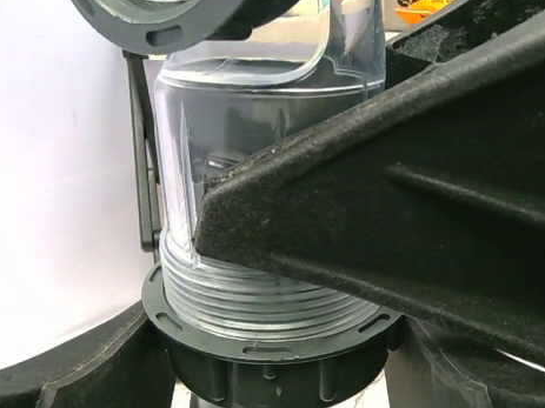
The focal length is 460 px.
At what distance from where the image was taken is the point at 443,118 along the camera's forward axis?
0.070 metres

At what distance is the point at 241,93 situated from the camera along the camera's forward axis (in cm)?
8.5

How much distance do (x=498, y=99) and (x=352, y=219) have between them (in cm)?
2.9

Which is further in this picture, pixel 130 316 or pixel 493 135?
pixel 130 316

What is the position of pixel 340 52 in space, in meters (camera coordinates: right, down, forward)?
(0.013, -0.029, 0.090)

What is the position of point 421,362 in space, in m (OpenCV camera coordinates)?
(0.031, 0.033, 0.091)

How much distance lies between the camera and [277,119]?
8.7cm

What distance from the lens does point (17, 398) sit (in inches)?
2.45

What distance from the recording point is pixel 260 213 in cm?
8.2

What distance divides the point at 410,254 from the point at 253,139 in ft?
0.118

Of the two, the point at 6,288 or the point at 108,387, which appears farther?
the point at 6,288

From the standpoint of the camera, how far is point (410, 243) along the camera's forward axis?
0.257 feet

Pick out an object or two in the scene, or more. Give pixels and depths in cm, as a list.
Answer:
- grey collar nut [270,360]: 9.3 cm

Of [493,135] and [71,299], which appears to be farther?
[71,299]

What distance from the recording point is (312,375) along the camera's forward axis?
99 mm

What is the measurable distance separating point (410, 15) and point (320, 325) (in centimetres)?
55.5

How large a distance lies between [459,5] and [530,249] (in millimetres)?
71

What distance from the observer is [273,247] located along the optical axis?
0.084 meters
